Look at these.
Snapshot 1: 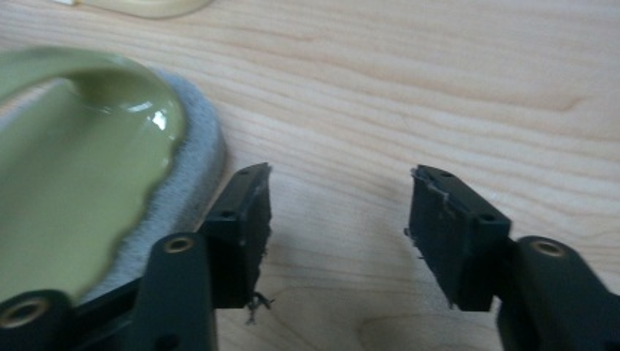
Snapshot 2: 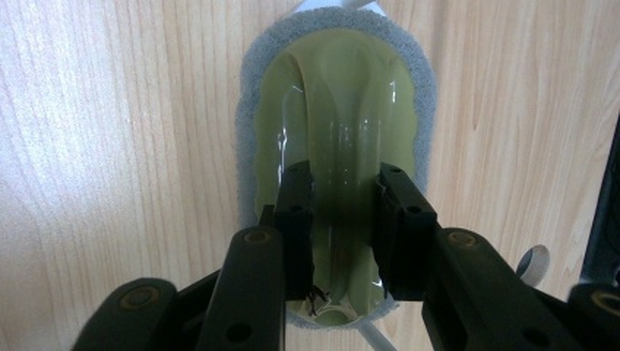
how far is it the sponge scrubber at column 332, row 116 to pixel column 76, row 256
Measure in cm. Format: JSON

{"estimate_cm": 15.0}

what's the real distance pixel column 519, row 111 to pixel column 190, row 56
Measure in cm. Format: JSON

{"estimate_cm": 24.5}

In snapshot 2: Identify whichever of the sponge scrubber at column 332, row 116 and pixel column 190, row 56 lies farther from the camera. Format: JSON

{"estimate": "pixel column 190, row 56"}

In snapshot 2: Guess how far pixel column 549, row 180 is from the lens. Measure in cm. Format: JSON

{"estimate_cm": 28.6}

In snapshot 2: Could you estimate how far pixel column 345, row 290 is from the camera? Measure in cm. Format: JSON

{"estimate_cm": 9.9}

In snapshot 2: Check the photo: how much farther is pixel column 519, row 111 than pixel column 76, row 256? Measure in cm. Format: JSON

{"estimate_cm": 9.4}

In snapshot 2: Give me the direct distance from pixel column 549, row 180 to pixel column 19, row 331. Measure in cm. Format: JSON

{"estimate_cm": 38.9}

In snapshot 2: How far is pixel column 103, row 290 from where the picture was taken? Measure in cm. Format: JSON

{"estimate_cm": 16.5}

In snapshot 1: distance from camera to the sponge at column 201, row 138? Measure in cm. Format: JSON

{"estimate_cm": 11.8}

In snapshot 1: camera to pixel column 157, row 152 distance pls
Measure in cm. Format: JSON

{"estimate_cm": 11.1}

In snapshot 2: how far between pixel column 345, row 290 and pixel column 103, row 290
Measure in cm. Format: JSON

{"estimate_cm": 13.9}

